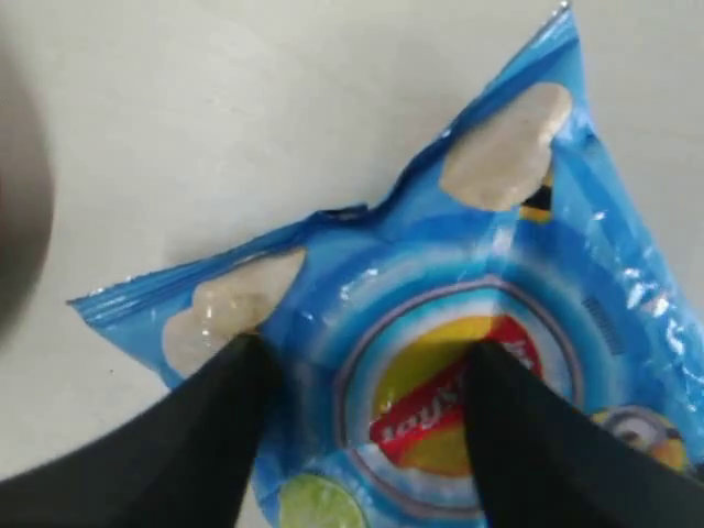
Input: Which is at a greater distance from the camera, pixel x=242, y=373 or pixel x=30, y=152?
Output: Pixel x=30, y=152
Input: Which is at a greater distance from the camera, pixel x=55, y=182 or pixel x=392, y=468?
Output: Pixel x=55, y=182
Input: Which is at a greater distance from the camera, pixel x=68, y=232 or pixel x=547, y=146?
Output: Pixel x=68, y=232
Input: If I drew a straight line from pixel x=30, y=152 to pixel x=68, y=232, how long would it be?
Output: Around 2.3 cm
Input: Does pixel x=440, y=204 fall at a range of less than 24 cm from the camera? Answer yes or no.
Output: Yes
